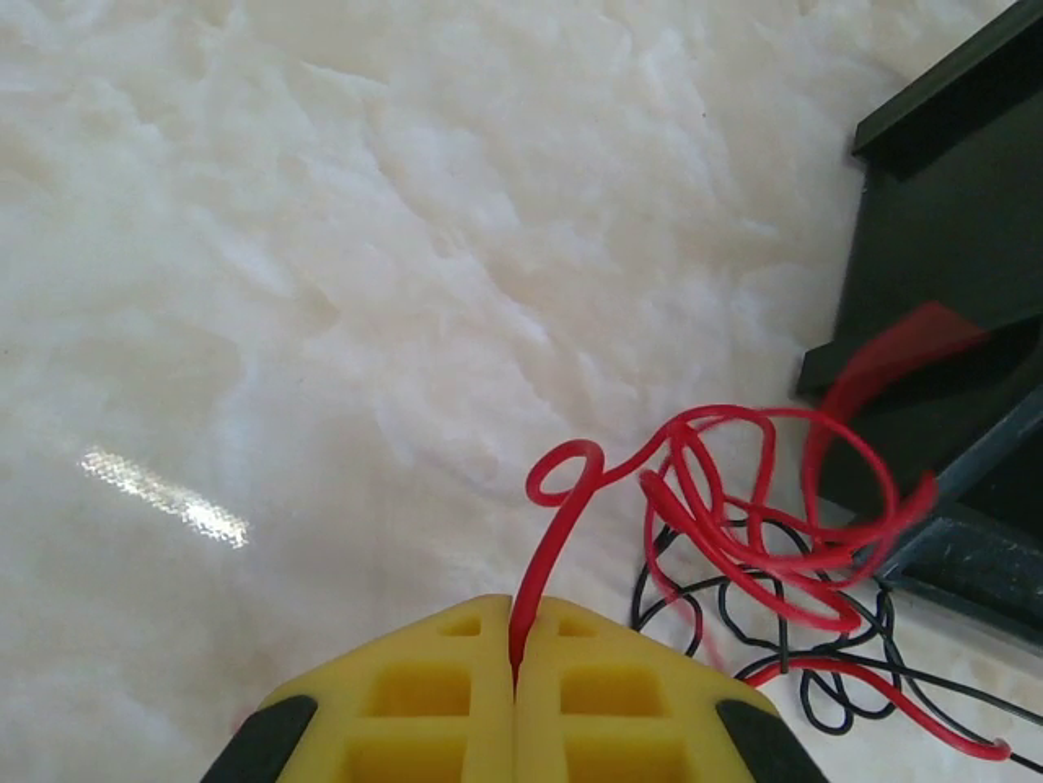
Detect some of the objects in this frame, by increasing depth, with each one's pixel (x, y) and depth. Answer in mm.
- black plastic box: [950, 214]; 168 mm
- black wire: [880, 622]; 179 mm

